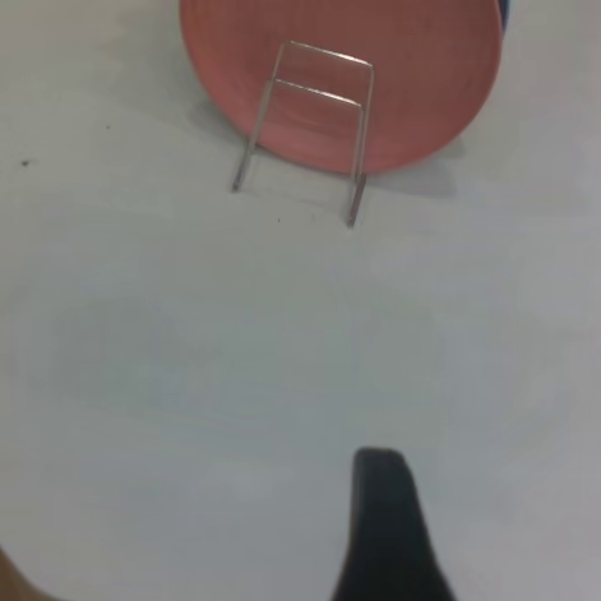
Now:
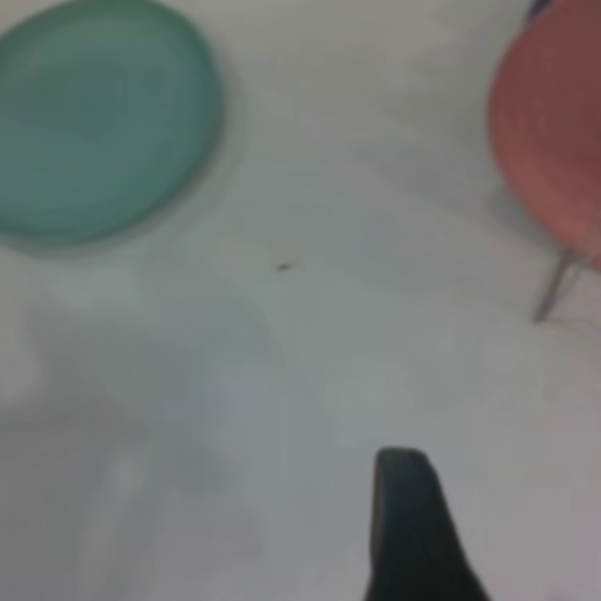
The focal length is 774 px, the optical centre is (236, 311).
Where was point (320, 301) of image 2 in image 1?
[61, 187]
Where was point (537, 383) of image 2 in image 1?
[237, 232]
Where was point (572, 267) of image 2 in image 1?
[254, 155]
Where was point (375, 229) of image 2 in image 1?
[103, 133]
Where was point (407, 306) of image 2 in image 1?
[134, 187]
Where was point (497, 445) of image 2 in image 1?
[211, 276]
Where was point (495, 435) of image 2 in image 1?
[209, 270]
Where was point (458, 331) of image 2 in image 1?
[175, 202]
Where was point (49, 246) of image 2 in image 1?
out of view
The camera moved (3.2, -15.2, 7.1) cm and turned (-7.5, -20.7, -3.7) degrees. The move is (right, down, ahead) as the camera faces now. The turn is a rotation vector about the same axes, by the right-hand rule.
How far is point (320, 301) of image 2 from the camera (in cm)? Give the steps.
Same point in image 1: (61, 187)
Lens distortion: small
With the camera's turn undone = (61, 187) rotated by (7.5, 20.7, 3.7) degrees = (355, 80)
Parallax in y = 80 - 301 = -221 px
Pixels from centre = 80 - 311 = -231 px
Depth = (focal length · move down - pixels from centre · move ahead) / parallax = (774 · (-15.2) - (-231) · 7.1) / (-221) = (-11764.8 - (-1640.1)) / (-221) = -10124.7 / (-221) = 45.8 cm
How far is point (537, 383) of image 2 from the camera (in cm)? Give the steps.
Same point in image 1: (237, 232)
Lens distortion: small
With the camera's turn undone = (237, 232) rotated by (7.5, 20.7, 3.7) degrees = (543, 127)
Parallax in y = 127 - 383 = -256 px
Pixels from centre = 127 - 311 = -184 px
Depth = (focal length · move down - pixels from centre · move ahead) / parallax = (774 · (-15.2) - (-184) · 7.1) / (-256) = (-11764.8 - (-1306.4)) / (-256) = -10458.4 / (-256) = 40.9 cm
